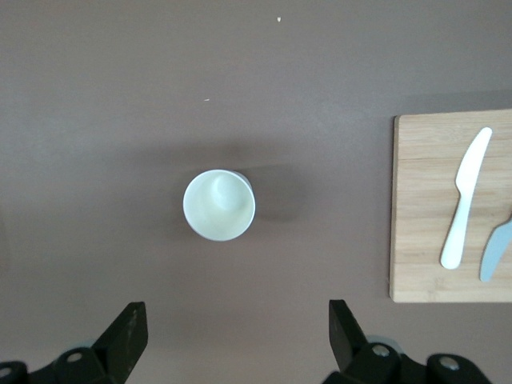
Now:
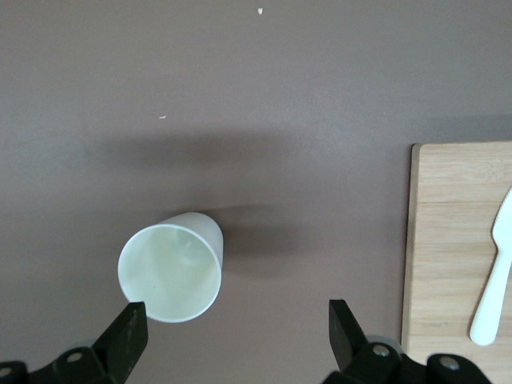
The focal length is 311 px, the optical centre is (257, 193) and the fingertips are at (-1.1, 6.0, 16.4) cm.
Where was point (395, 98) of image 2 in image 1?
[381, 82]
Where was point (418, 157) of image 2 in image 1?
[398, 125]
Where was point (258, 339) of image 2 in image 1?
[278, 269]
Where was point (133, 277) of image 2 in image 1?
[191, 212]
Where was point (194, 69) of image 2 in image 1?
[229, 63]
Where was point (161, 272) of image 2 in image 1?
[208, 213]
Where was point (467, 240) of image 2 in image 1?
[437, 188]
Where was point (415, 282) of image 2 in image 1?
[398, 221]
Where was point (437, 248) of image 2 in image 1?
[414, 194]
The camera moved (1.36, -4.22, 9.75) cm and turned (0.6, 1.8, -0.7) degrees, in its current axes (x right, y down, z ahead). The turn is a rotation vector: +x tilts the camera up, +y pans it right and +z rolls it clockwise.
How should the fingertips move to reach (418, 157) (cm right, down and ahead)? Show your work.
In image 1: (398, 125)
Lens distortion: small
With the camera's turn undone = (398, 125) rotated by (-0.6, -1.8, 0.7) degrees = (387, 131)
Disparity in x = 387 − 418 = -31 px
Pixels from centre = 387 − 257 = 130 px
Depth = (focal length × move right − pixels from centre × move ahead) / disparity = (311 × 1.36 − 130 × 9.75) / (-31) = (422.96 − 1267.5) / (-31) = -844.54 / (-31) = 27.2 cm
Right of the camera ≈ 14.2 cm
Down from the camera ≈ -3.2 cm
Offset = (right, down, depth) − fingertips = (14.2, -3.2, 27.2) − (-1.1, 6.0, 16.4) = (15.3, -9.2, 10.8) cm
Between the fingers? no
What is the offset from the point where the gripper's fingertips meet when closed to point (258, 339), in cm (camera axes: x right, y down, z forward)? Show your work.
In image 1: (278, 269)
Lens distortion: small
With the camera's turn undone = (278, 269) rotated by (-0.6, -1.8, 0.7) degrees = (267, 273)
Disparity in y = 273 − 339 = -66 px
Pixels from centre = 273 − 193 = 80 px
Depth = (focal length × move down − pixels from centre × move ahead) / disparity = (311 × (-4.22) − 80 × 9.75) / (-66) = (-1312.42 − 780) / (-66) = -2092.42 / (-66) = 31.7 cm
Right of the camera ≈ 0.1 cm
Down from the camera ≈ 15.1 cm
Offset = (right, down, depth) − fingertips = (0.1, 15.1, 31.7) − (-1.1, 6.0, 16.4) = (1.2, 9.1, 15.3) cm
Between the fingers? no
